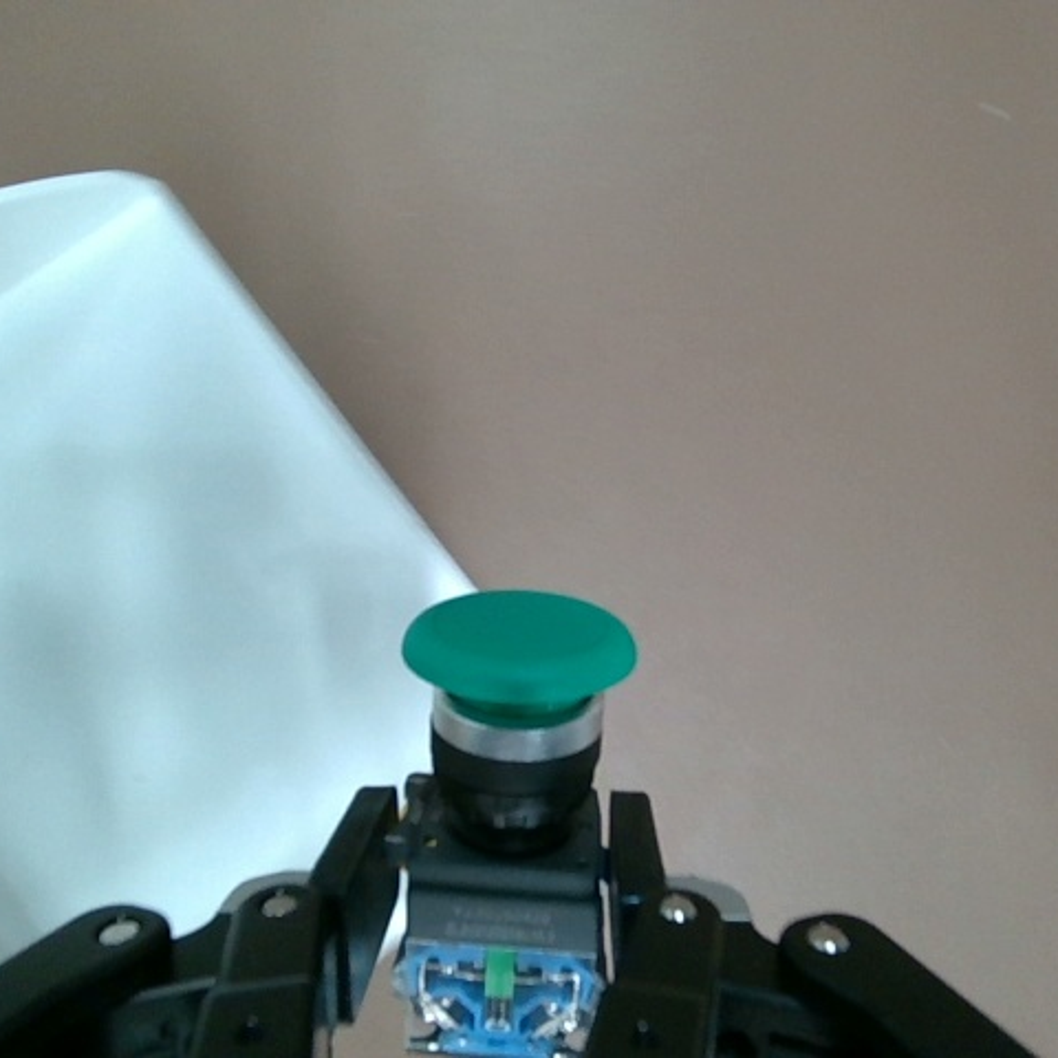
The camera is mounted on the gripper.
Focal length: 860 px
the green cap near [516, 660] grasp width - 3.6 centimeters.
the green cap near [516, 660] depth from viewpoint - 13.0 centimeters.
